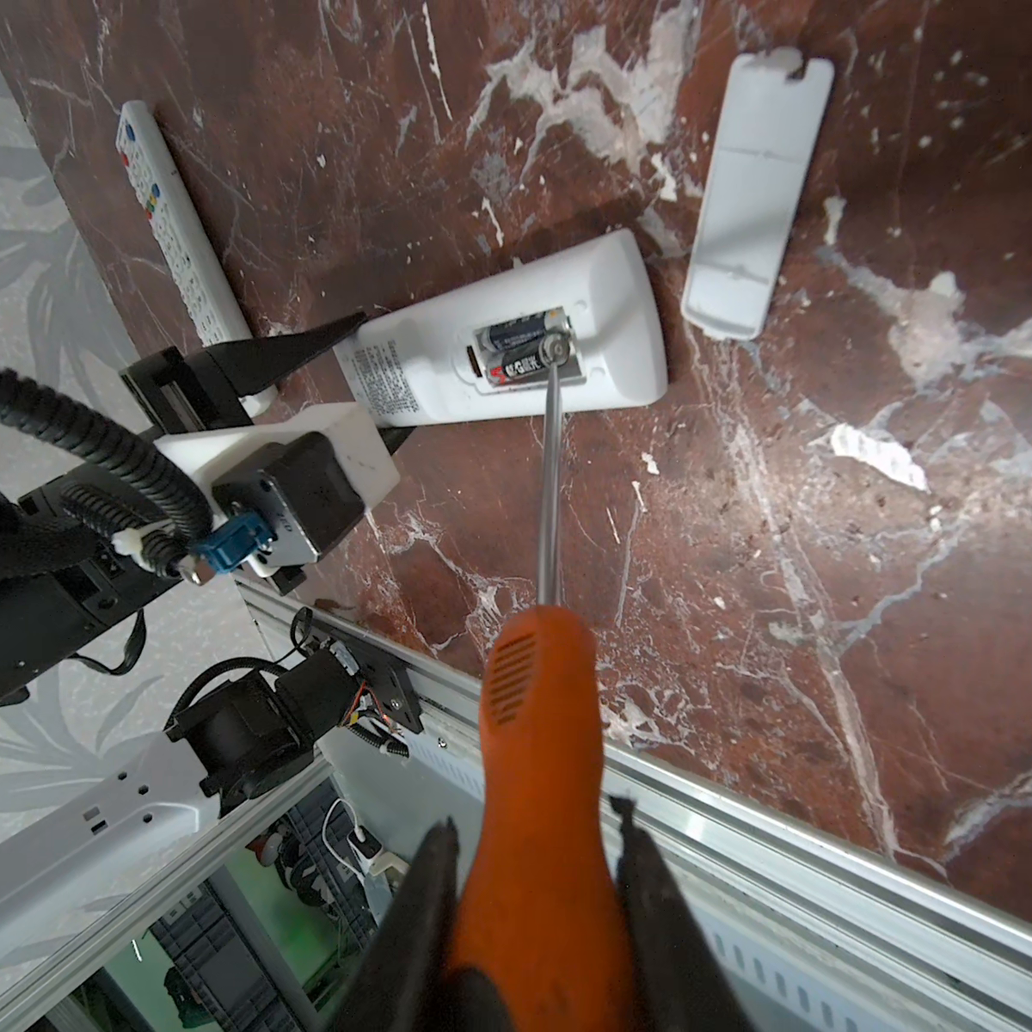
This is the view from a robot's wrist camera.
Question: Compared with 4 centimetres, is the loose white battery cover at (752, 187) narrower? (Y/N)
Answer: Y

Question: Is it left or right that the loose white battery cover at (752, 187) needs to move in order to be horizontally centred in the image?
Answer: left

